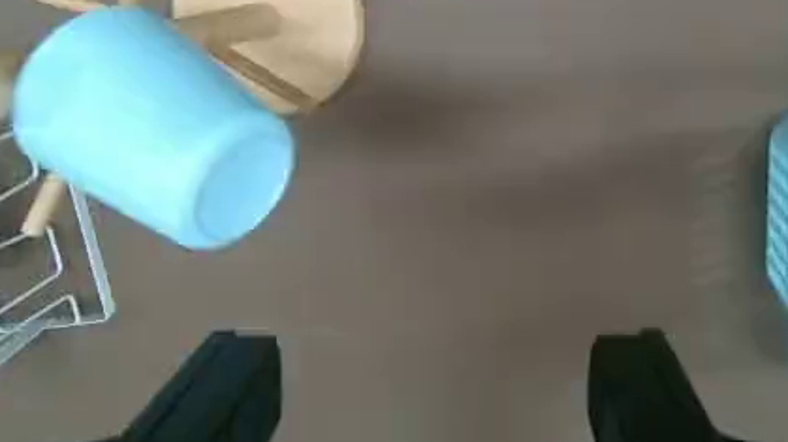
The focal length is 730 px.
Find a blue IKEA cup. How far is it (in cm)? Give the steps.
Position in the image: (126, 110)
Endpoints: (32, 50), (279, 197)
Span in the image = √((279 - 32)² + (197 - 50)²) = 287 px
Physical span ≈ 10.2 cm
Depth = focal length × physical span / span in the image = 730 × 10.2 / 287 = 25.9 cm
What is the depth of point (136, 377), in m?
0.653
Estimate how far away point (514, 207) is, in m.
0.601
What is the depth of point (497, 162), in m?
0.593
